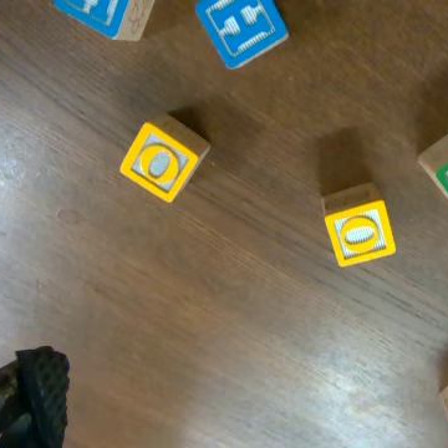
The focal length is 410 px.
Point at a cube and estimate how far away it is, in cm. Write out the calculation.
Pixel: (355, 207)
Edge pixels: (348, 190), (368, 260)
Size in the image = sqrt((368 - 348)^2 + (260 - 190)^2) = 73 px
Real size ≈ 3.9 cm
Distance = focal length * real size / size in the image = 410 * 3.9 / 73 = 21.9 cm
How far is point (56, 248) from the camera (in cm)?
25.7
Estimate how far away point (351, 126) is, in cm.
21.2
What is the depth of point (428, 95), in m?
0.20
